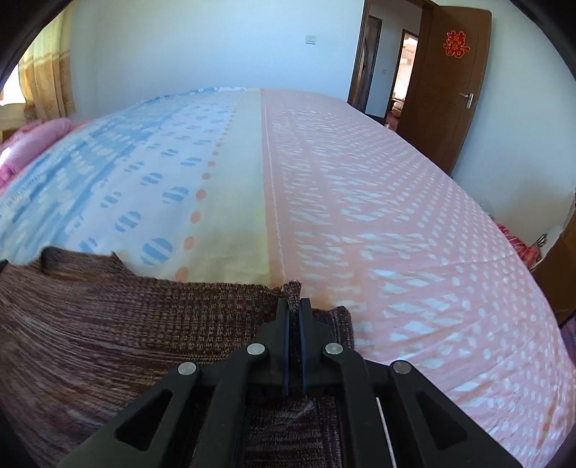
Could you estimate how far the spot at x=387, y=281 is from the camera? Reply in plain English.
The camera is 15.2 cm from the spot at x=387, y=281.

Tell me how much more distant the spot at x=262, y=68 is than the spot at x=391, y=226. Reply in plain English.
The spot at x=262, y=68 sits 119.6 cm further back.

Give me the range from the camera to the spot at x=259, y=134. Reply in plain English.
Estimated at 34.0 cm.

Is the spot at x=454, y=323 more in the foreground than the spot at x=111, y=175?
yes

Please tell me the depth of the spot at x=215, y=130 as seen from the camera. Reply in plain English.
34.6 cm, roughly.

